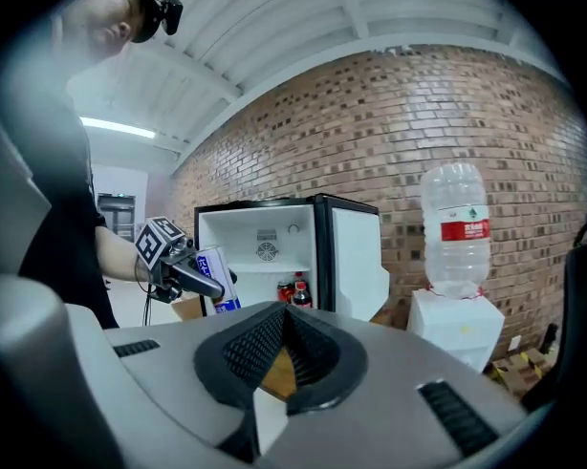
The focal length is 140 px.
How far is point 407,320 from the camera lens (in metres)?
0.583

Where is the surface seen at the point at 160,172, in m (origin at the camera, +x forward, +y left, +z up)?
(2.085, 2.657, 1.233)

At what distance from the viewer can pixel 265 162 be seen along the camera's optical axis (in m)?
1.019

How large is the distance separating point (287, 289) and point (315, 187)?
59.2 centimetres

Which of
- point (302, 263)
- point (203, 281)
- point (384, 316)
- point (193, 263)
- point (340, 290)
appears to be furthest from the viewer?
point (384, 316)

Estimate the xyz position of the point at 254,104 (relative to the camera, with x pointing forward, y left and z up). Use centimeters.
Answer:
(108.5, 37.0, 127.4)

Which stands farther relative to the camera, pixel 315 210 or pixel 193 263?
pixel 315 210

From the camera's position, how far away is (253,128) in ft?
3.552

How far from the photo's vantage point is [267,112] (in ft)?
3.304

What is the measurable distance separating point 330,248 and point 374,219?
32.3 cm

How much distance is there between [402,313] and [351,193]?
2.297 ft

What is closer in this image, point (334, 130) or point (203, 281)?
point (203, 281)

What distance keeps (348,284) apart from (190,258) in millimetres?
409

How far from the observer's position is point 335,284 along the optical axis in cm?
37.8

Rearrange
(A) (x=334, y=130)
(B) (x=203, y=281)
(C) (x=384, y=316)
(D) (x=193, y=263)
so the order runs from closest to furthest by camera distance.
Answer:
1. (B) (x=203, y=281)
2. (D) (x=193, y=263)
3. (C) (x=384, y=316)
4. (A) (x=334, y=130)

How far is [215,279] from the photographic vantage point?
22.9 cm

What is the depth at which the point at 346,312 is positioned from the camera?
0.362 m

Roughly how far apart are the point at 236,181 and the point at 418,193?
4.302 ft

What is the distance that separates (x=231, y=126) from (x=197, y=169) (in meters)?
0.799

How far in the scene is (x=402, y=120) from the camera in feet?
1.803

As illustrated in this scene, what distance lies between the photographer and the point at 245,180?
1131mm

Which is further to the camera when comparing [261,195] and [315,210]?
[261,195]

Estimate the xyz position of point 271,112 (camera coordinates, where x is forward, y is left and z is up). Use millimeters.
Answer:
(980, 174, 1030)
